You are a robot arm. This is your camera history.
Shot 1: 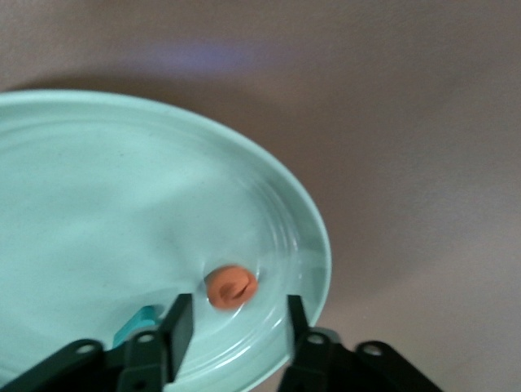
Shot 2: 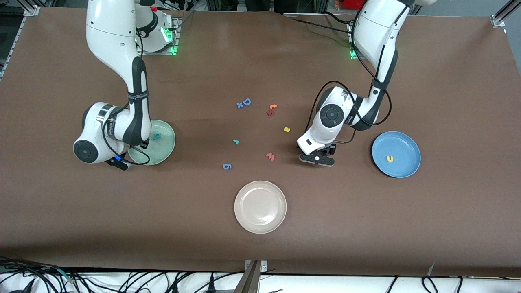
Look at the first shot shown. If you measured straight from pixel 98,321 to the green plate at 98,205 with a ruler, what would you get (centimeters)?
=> 7.1 centimeters.
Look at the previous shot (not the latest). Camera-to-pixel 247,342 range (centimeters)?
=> 19.2 centimeters.
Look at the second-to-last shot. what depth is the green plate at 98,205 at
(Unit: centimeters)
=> 13.1 centimeters.
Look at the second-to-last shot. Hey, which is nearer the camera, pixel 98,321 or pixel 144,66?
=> Pixel 144,66.
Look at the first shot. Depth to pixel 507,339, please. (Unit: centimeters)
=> 31.0 centimeters.
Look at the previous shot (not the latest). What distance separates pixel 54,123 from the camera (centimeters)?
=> 10.5 centimeters.
